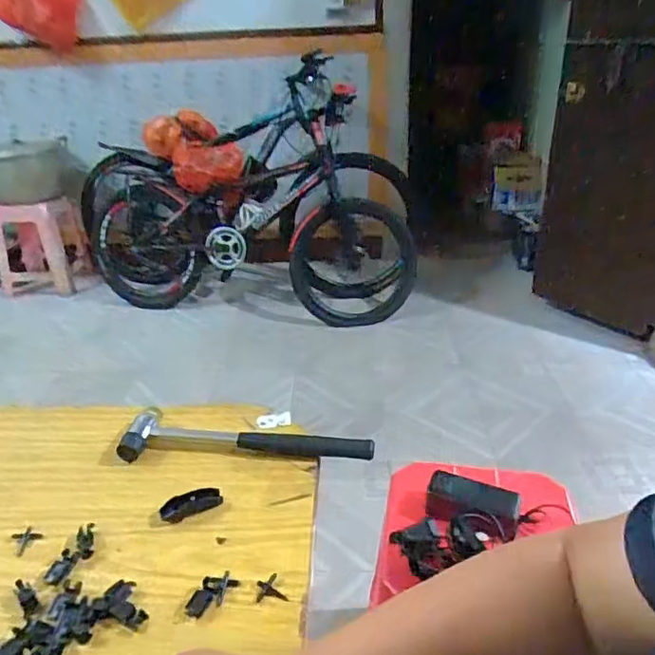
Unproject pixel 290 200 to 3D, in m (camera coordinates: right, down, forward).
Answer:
(-0.161, -0.543, 2.388)

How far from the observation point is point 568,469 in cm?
162.5

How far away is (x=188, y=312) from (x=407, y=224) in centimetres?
106.2

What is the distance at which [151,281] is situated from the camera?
278.4 cm

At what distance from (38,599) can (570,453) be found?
1.559 meters

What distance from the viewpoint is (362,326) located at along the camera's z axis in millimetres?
2454

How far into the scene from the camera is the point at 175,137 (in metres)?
2.538

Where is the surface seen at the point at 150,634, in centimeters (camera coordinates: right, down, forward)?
(-12.1, 21.0, 38.0)

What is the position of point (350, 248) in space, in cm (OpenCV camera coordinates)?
(11.3, -38.5, 270.5)

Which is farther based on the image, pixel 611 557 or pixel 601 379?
pixel 601 379

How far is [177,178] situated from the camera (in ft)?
8.086

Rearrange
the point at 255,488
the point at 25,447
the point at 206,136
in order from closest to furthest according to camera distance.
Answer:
the point at 255,488 → the point at 25,447 → the point at 206,136

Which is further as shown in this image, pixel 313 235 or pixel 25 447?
pixel 313 235

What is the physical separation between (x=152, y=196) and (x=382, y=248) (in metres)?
1.092

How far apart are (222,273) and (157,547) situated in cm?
247.4

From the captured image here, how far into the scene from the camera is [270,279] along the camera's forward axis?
9.683 ft

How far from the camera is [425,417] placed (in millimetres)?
1783

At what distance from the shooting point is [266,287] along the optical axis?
2906mm

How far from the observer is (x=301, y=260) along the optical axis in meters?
2.660

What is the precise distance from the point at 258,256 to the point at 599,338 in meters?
1.677

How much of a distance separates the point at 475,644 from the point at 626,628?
0.250ft

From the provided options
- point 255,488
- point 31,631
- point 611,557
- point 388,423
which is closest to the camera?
point 611,557

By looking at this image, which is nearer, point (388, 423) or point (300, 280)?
point (388, 423)
